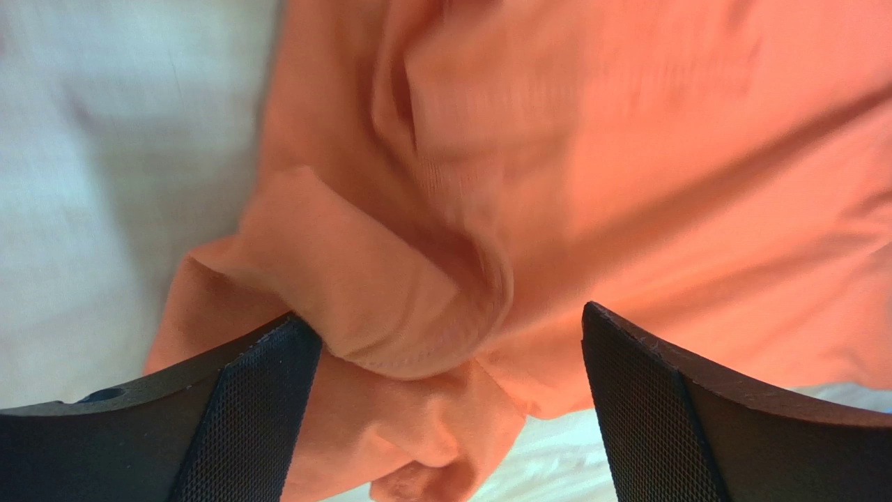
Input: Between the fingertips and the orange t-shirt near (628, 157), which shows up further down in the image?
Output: the fingertips
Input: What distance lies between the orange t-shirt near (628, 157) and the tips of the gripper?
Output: 0.098 m
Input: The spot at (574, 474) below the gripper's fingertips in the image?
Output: yes
